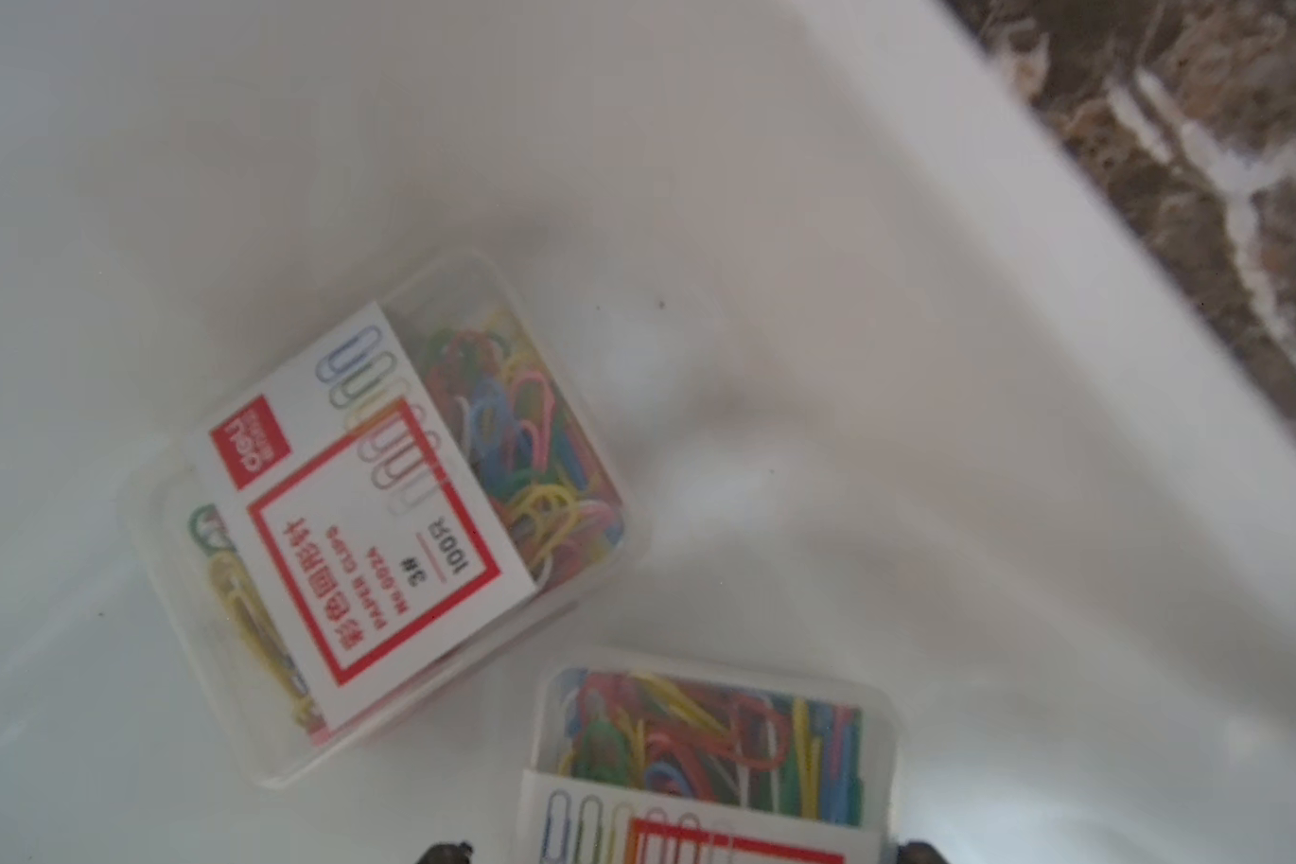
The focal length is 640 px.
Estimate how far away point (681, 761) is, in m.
0.085
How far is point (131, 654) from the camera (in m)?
0.119
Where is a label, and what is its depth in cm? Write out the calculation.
Position in the image: (372, 539)
Edges: (273, 373), (434, 661)
Size in pixels = √((434 − 273)² + (661 − 373)²) = 330 px
Physical size ≈ 4.7 cm
Distance from the camera = focal length × physical size ÷ size in pixels = 640 × 4.7 ÷ 330 = 9.1 cm
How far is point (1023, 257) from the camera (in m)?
0.111
